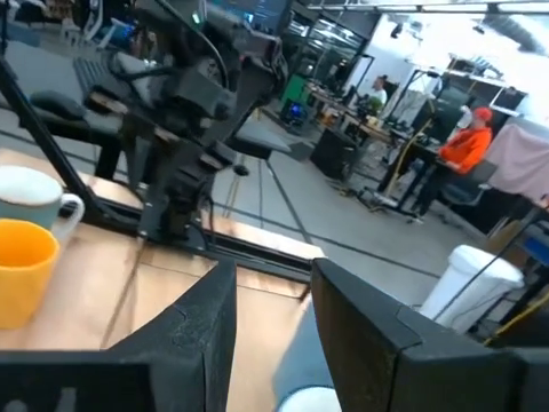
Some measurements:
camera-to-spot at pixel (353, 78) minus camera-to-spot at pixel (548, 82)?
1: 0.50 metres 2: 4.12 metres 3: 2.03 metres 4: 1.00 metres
4

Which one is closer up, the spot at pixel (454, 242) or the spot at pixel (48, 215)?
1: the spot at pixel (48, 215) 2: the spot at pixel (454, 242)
1

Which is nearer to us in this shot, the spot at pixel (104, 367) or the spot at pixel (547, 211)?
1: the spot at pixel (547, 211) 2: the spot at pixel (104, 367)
2

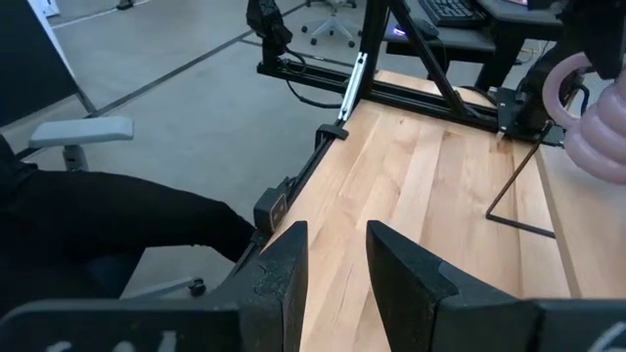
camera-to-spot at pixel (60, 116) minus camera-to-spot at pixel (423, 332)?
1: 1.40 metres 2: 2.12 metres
2

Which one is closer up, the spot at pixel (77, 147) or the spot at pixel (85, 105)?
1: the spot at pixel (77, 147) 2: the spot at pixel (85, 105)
1

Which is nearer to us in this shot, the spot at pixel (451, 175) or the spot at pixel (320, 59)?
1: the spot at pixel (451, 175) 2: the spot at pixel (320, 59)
1

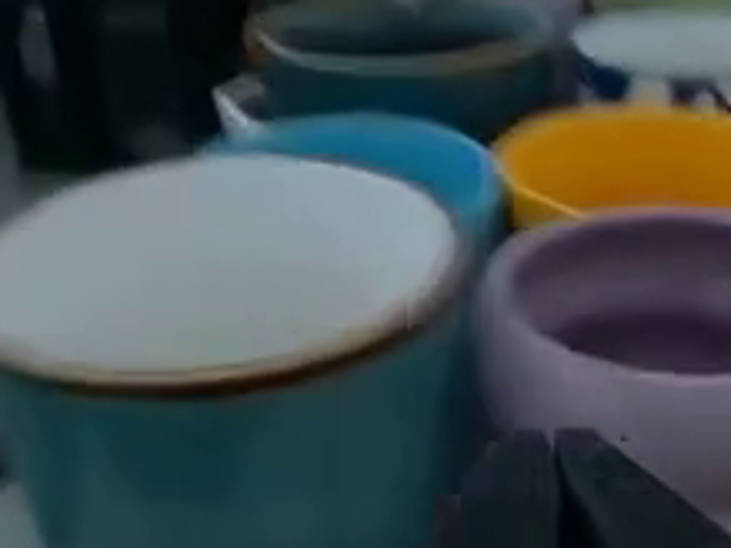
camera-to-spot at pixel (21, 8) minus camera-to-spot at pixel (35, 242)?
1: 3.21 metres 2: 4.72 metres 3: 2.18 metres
1

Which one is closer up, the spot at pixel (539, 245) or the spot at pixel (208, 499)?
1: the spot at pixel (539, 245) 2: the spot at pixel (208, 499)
2

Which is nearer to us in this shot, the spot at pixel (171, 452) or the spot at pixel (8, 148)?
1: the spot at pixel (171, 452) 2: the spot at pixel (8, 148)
1

